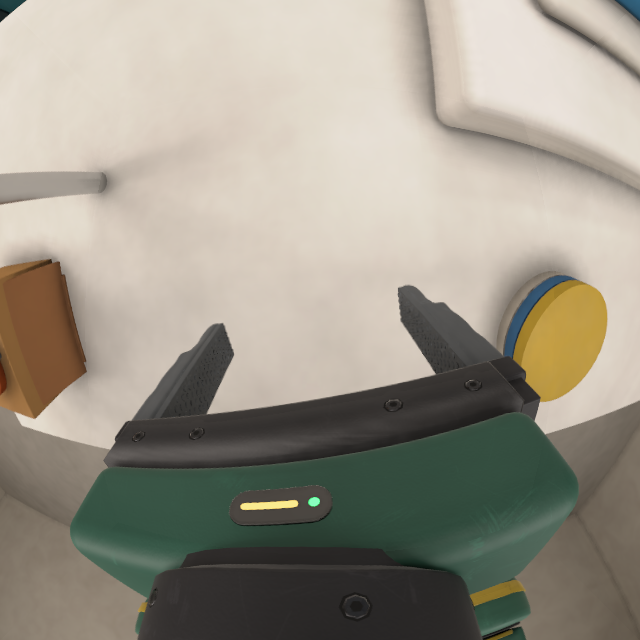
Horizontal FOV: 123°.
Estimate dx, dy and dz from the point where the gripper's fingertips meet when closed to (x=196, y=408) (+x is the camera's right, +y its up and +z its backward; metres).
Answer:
(-0.052, -0.039, 0.060)

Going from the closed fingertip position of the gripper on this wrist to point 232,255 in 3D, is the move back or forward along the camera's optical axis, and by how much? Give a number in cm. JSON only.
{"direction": "forward", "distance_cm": 11.0}

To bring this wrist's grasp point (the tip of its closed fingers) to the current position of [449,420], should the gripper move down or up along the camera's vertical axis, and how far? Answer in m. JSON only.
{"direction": "down", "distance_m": 0.020}

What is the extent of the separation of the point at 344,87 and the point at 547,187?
263 mm

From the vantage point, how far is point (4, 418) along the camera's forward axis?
149.1 centimetres

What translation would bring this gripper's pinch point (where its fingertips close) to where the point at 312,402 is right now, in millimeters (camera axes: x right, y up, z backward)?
(3, -20, 111)

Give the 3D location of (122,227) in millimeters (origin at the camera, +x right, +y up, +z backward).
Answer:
(-224, 105, -277)

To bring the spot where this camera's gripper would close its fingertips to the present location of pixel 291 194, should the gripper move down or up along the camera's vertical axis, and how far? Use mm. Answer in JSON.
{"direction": "up", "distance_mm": 124}

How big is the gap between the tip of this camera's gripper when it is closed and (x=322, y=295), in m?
0.13

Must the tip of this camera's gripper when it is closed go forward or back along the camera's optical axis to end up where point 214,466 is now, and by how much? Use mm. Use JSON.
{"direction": "back", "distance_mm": 126}

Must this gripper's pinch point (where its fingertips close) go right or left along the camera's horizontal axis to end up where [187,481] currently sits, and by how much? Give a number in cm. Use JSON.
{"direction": "left", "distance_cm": 2.4}

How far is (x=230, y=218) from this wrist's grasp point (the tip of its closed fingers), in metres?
0.16

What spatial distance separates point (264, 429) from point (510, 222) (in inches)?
13.58

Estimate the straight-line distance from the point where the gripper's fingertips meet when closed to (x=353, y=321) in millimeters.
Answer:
146

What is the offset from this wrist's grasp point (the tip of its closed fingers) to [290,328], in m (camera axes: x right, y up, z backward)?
(-0.028, -0.008, -0.142)

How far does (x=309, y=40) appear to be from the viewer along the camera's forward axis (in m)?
0.21

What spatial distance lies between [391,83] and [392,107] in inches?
1.11

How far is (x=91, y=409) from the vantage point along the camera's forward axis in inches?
14.91

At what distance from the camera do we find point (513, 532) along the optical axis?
1.26 inches

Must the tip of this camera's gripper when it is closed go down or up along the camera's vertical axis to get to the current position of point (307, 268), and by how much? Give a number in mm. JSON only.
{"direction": "up", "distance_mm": 54}
